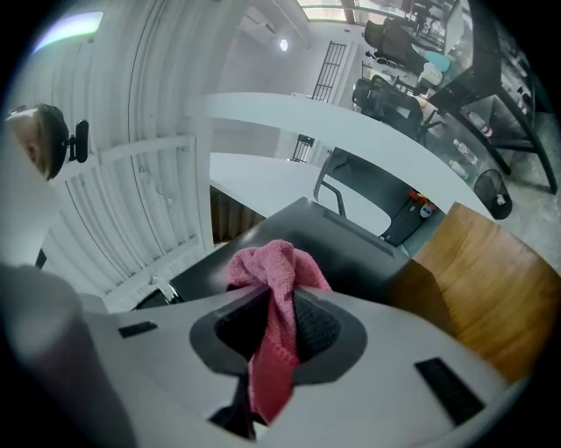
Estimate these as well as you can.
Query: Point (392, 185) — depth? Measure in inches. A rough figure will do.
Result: 35
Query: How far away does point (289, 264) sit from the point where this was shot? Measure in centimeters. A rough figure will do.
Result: 10
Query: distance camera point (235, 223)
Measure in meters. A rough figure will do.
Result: 2.74
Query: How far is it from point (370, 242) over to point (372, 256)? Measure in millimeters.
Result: 51
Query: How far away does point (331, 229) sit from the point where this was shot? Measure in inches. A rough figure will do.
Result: 11
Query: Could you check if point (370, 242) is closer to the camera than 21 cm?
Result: No.
